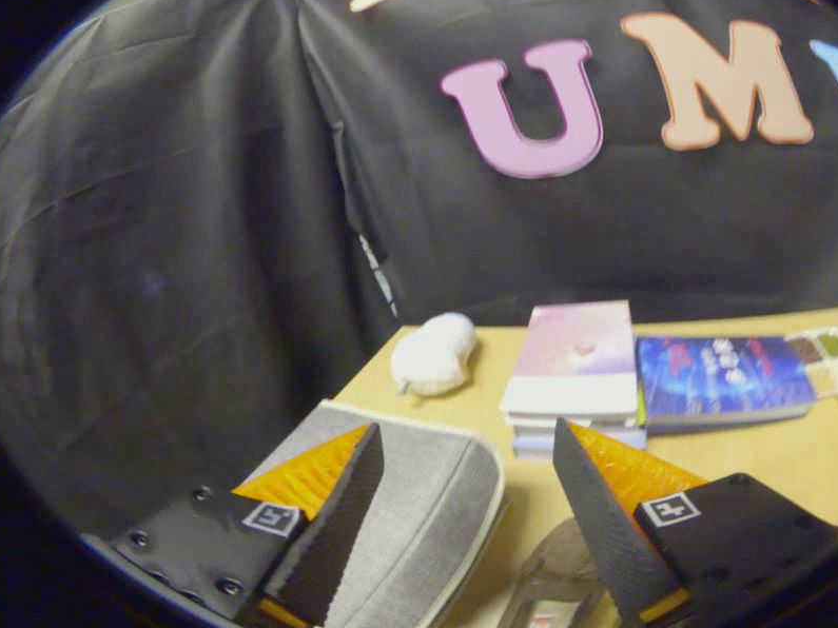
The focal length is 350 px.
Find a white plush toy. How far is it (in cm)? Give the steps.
Location: (432, 352)
Edge pixels: (391, 370), (474, 343)
Size in pixels = √((474 - 391)² + (370 - 343)²) = 87 px
Actual size ≈ 15.6 cm
Depth = focal length · actual size / size in pixels = 350 · 15.6 / 87 = 62.8 cm
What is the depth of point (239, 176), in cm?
59.5
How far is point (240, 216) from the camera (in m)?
0.610
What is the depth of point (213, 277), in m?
0.554
